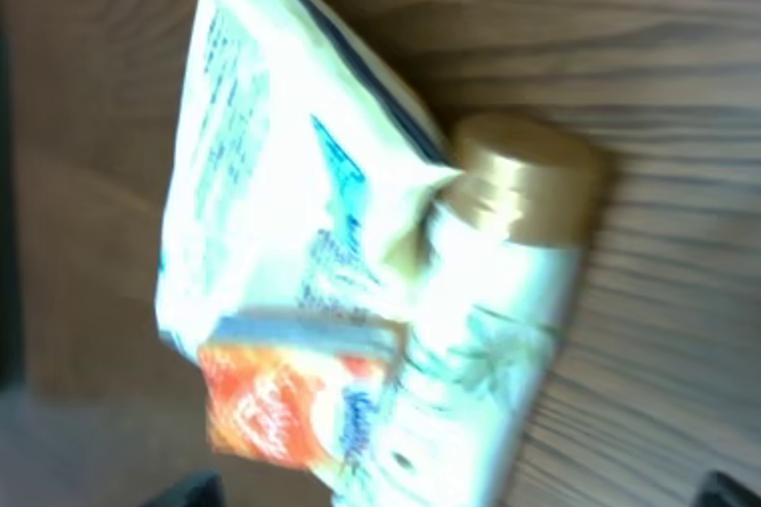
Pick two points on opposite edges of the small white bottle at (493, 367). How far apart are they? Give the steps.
Real size: about 5.0 cm
Edge pixels: (409, 340), (540, 383)
Size in pixels = sqrt((540 - 409)^2 + (383 - 340)^2) = 138 px
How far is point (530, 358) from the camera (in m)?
0.226
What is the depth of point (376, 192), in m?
0.209
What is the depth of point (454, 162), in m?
0.198
